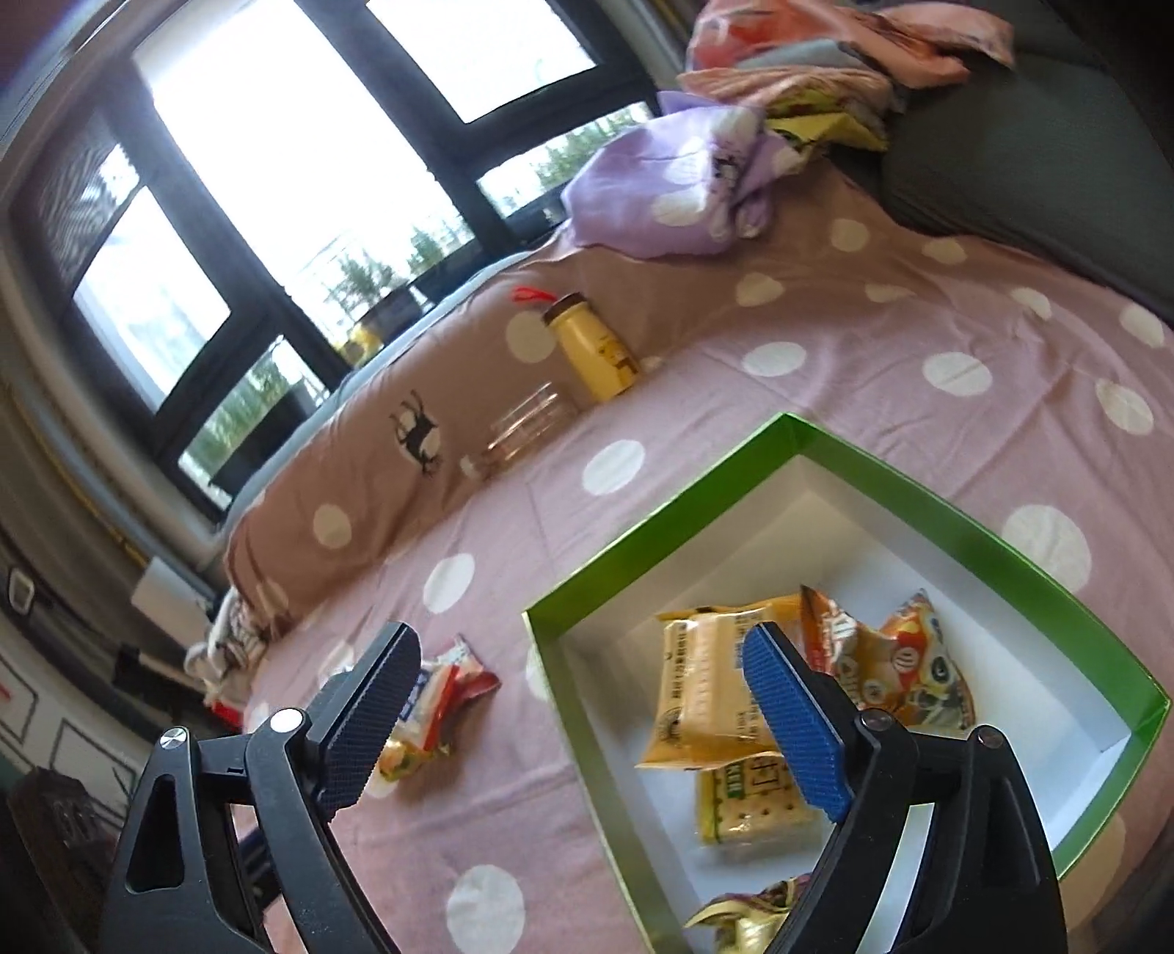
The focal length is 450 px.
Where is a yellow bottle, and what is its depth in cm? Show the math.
Pixel: (594, 356)
Edges: (568, 361), (613, 332)
Apparent size = √((613 − 568)² + (361 − 332)²) = 54 px
Real size ≈ 6.6 cm
Depth = focal length × real size / apparent size = 450 × 6.6 / 54 = 55.0 cm
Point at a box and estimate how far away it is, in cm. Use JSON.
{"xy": [954, 521], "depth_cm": 15.1}
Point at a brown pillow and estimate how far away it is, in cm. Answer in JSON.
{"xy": [367, 471], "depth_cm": 59.5}
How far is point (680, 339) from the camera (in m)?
0.545
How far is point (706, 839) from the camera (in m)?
0.163
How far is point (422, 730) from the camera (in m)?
0.291
